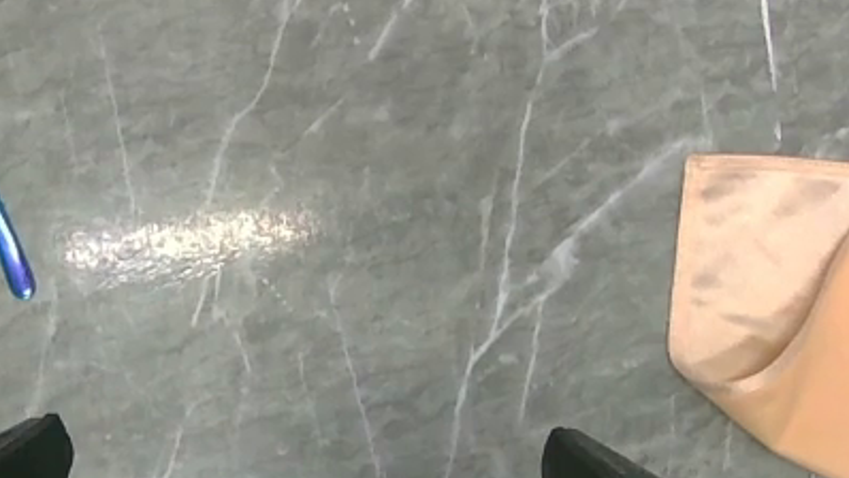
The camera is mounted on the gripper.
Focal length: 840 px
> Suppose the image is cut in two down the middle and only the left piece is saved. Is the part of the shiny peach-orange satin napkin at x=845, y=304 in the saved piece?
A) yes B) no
B
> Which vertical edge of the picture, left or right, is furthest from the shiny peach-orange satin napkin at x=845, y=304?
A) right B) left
B
